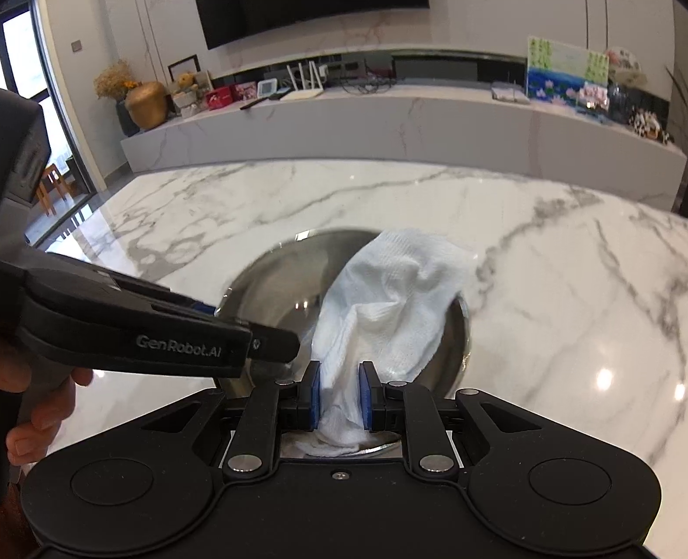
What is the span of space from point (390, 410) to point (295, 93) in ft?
5.498

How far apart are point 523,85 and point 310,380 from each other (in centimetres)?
163.6

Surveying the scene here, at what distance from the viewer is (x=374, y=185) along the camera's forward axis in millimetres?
407

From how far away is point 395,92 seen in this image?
124.2cm

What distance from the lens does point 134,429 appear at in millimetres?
59

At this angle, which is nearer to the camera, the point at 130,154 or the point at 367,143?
the point at 367,143

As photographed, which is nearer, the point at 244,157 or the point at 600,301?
the point at 600,301

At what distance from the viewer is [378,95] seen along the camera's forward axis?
121.8cm

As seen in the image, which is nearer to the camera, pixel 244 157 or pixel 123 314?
pixel 123 314

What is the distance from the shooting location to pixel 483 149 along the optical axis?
3.894 feet

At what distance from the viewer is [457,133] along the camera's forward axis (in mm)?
1190

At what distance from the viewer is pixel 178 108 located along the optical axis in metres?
1.762

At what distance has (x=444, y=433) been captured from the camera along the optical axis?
6.6 centimetres

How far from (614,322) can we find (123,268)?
555mm

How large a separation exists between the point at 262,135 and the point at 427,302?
64.58 inches

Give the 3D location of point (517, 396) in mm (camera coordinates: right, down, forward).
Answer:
(115, 76, 185)

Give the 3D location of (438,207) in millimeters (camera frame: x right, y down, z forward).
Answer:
(106, -81, 353)

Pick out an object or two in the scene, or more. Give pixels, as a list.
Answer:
- cloth (387,303)
